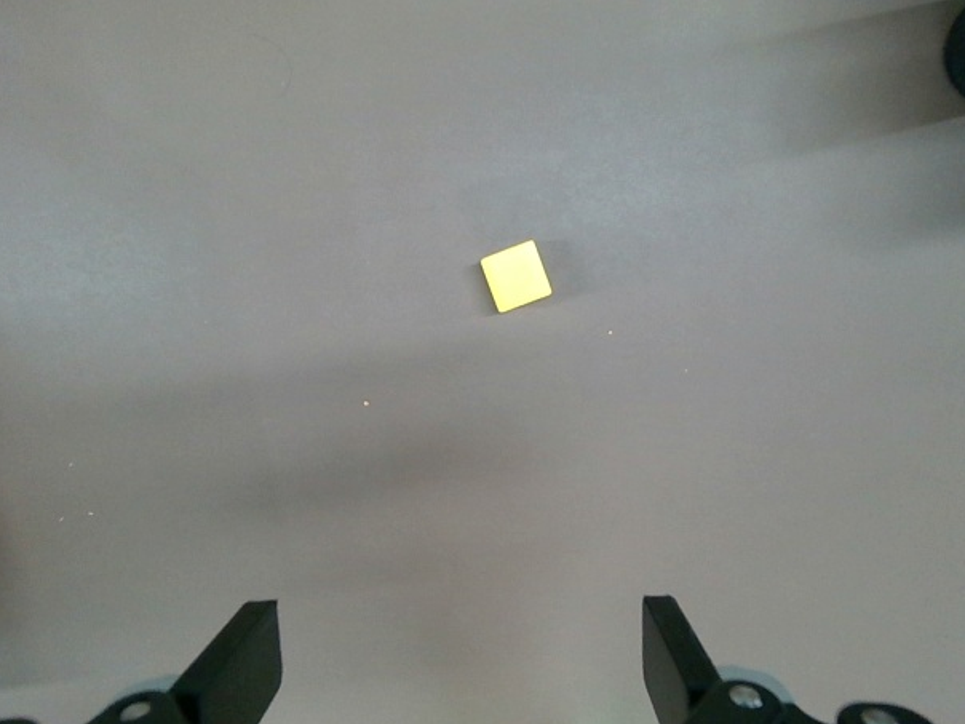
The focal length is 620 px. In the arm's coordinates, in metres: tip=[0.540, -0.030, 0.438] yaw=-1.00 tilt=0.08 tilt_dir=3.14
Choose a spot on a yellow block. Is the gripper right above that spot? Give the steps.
Yellow block: pixel (515, 270)
Where the gripper would land: (505, 364)
Gap right in the image ≈ 0.011 m
Gap up in the image ≈ 0.089 m
Image right, in the arm's axes = (cos(yaw), sin(yaw)) = (cos(-1.00), sin(-1.00)) = (0.540, -0.841)
Image up, in the arm's axes = (-sin(yaw), cos(yaw)) = (0.841, 0.540)
Move = gap right * image right + gap up * image up = 0.011 * (0.540, -0.841) + 0.089 * (0.841, 0.540) = (0.081, 0.039) m
Target = tip + move = (0.540, -0.030) + (0.081, 0.039) = (0.621, 0.009) m
Length of the move = sqrt(0.081^2 + 0.039^2) = 0.090 m
Lined up (within 0.02 m)? 0.090 >= 0.02, so no
